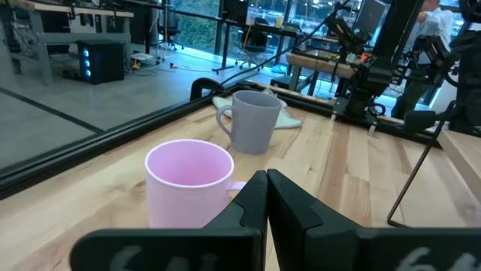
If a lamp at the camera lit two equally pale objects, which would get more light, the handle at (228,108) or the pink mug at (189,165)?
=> the pink mug
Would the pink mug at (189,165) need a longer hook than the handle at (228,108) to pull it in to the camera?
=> no
